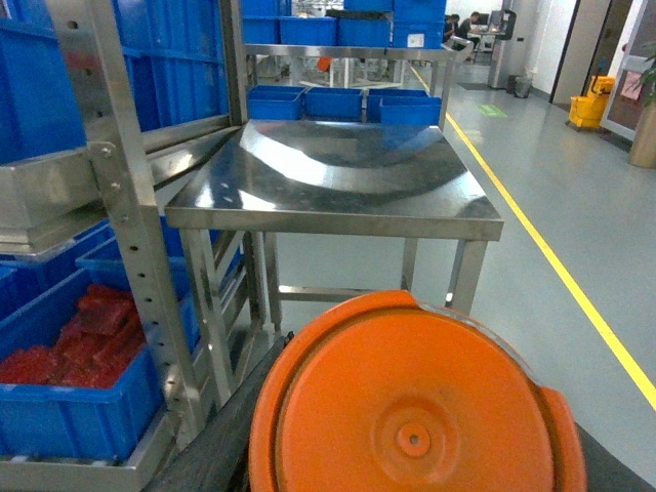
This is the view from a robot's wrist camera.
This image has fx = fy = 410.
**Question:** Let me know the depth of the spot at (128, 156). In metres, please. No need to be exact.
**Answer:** 0.55 m.

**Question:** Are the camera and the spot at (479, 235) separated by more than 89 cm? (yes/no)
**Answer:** No.

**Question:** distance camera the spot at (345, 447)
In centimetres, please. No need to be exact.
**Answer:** 7 cm.

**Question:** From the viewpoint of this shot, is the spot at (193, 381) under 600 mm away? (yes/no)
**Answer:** No.

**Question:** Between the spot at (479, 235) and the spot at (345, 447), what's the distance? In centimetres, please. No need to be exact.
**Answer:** 65 cm.

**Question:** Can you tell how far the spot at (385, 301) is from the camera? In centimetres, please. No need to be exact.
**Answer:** 7 cm.

